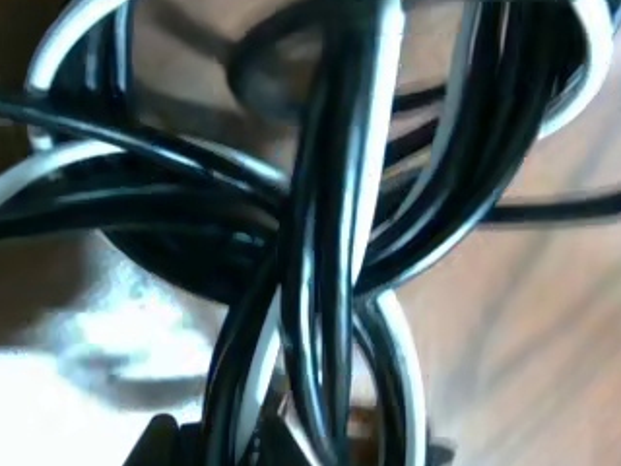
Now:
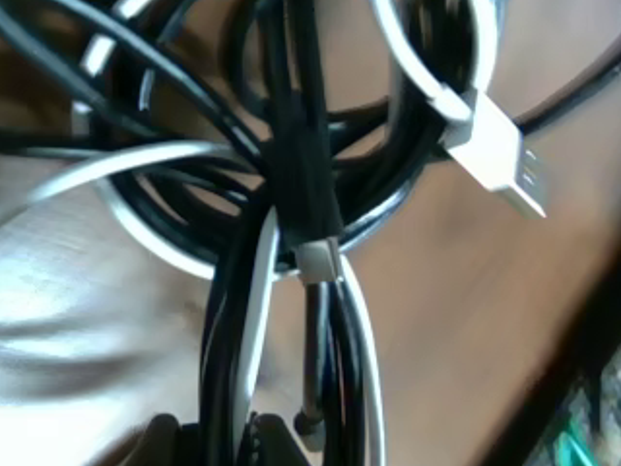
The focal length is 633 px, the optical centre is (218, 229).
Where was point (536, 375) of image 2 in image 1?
out of view
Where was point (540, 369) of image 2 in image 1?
out of view
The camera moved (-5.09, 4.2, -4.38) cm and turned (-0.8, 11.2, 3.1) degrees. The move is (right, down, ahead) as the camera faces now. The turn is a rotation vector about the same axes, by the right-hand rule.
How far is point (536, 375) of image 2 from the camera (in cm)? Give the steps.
Match in image 1: out of view, so can't triangulate
Depth by eye ~ 34.3 cm
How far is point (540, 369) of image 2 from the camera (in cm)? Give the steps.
Match in image 1: out of view, so can't triangulate
Depth by eye ~ 34.3 cm
